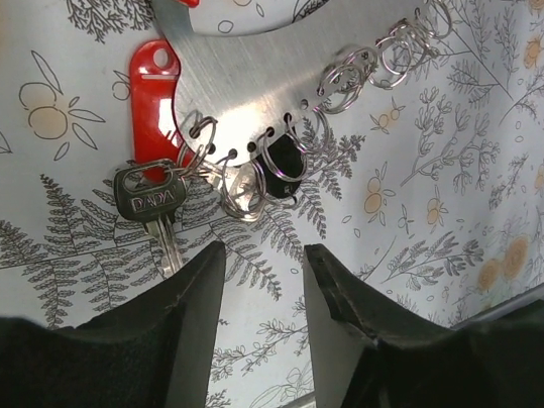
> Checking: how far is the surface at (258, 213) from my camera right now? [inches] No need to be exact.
about 7 inches
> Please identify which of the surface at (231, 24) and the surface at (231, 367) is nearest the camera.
the surface at (231, 24)
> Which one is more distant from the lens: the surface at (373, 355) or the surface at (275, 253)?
the surface at (275, 253)
